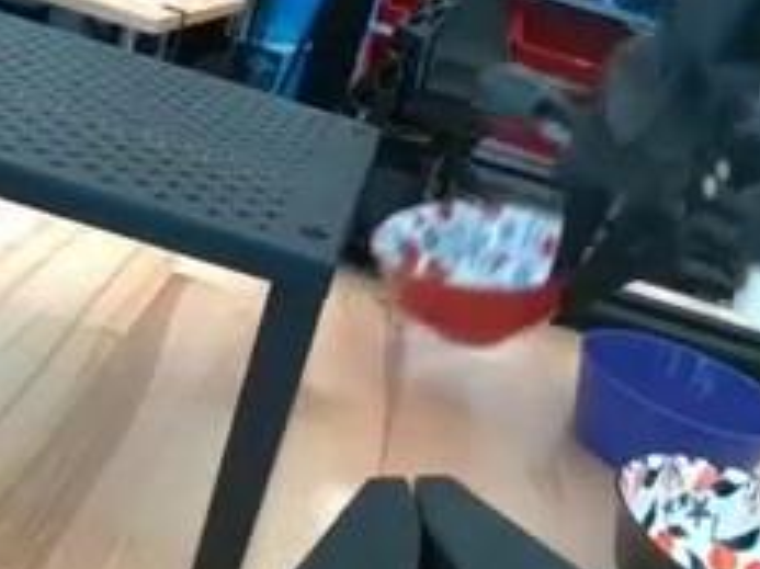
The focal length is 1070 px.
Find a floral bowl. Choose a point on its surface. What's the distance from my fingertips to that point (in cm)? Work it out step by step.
Where the fingertips would meet: pixel (420, 537), depth ~ 11.0 cm
Floral bowl: pixel (462, 254), depth ~ 60.7 cm
Ahead = object depth - fingertip depth = 60.7 - 11.0 = 49.7 cm
Right of the fingertips ~ 7.0 cm
Down from the fingertips ~ -7.4 cm
Distance = sqrt(ahead**2 + right**2 + down**2) = sqrt(49.7**2 + 7.0**2 + (-7.4)**2) = 50.7 cm
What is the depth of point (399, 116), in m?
0.70
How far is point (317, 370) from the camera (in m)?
0.57
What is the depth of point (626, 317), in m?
0.76
